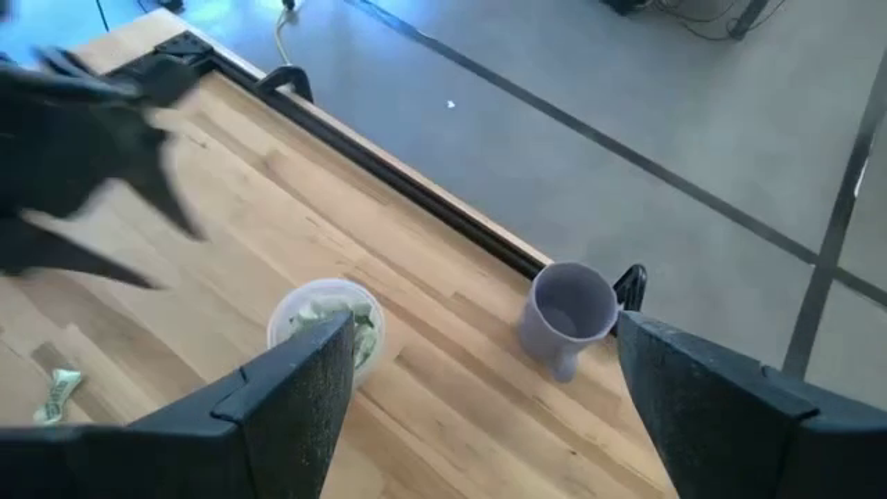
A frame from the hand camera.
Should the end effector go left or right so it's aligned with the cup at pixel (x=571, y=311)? right
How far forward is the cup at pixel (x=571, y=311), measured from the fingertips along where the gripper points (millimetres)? 349mm
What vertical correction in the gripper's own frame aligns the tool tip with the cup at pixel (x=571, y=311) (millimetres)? 183mm down
